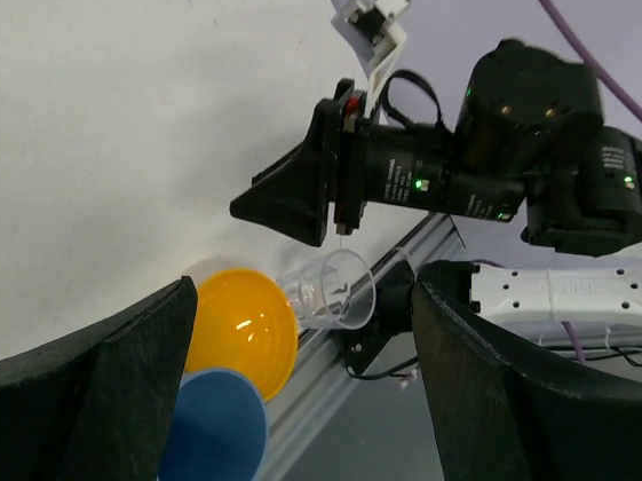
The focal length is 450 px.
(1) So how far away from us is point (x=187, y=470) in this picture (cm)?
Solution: 31.8 centimetres
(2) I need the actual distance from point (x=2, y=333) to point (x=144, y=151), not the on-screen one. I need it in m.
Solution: 0.201 metres
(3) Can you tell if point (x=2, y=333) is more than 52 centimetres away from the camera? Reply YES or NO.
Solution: NO
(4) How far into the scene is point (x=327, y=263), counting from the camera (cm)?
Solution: 47.0 centimetres
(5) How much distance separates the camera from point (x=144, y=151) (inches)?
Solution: 17.2 inches
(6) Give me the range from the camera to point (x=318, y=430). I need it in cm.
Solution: 50.7 centimetres
